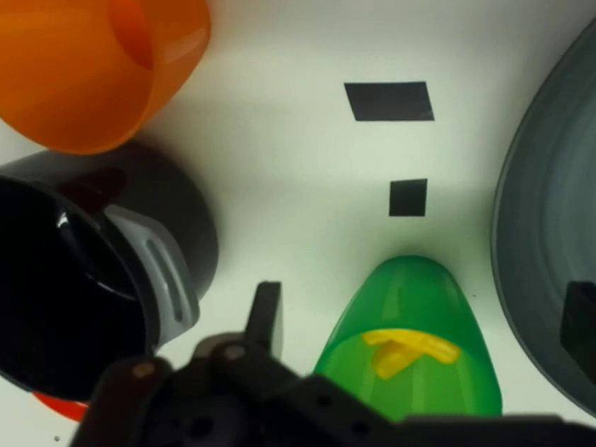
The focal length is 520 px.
the spot at (533,128) observed depth ... 0.21 m
real distance the spot at (328,307) to the spot at (533,128) ... 0.15 m
3D dist the spot at (62,220) to the spot at (123,116) ... 0.12 m
